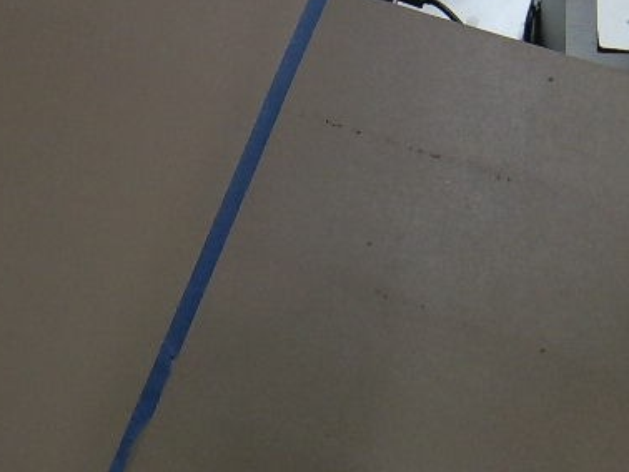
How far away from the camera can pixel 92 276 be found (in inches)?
15.69

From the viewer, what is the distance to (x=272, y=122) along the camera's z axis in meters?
0.420

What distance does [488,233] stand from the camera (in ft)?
1.327

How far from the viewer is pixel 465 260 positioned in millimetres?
401

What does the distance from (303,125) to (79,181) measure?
126 mm

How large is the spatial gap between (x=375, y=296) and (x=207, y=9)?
190 mm

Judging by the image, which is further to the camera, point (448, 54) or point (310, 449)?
point (448, 54)

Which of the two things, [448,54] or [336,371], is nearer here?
[336,371]

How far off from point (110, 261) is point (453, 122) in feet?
0.648

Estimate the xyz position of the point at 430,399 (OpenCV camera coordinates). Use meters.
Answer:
(0.057, 0.081, 0.382)

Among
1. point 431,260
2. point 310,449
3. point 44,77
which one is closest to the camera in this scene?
point 310,449

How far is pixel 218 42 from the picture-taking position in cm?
43.3

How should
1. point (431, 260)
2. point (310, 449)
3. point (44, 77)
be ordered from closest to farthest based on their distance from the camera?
point (310, 449), point (431, 260), point (44, 77)

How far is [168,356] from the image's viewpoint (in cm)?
38.8

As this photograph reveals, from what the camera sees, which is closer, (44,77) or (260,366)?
(260,366)

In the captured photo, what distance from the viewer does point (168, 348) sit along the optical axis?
0.389 m

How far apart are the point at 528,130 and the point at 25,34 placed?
0.286m

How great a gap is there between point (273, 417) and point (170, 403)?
0.053 metres

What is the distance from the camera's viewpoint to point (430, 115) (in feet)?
1.382

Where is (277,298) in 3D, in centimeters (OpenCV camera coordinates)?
(-1.9, 3.2, 39.5)

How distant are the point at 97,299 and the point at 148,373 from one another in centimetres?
4.8

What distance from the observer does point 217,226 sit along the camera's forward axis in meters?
0.405

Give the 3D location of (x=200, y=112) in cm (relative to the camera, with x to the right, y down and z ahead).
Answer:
(-6.3, -6.8, 42.2)
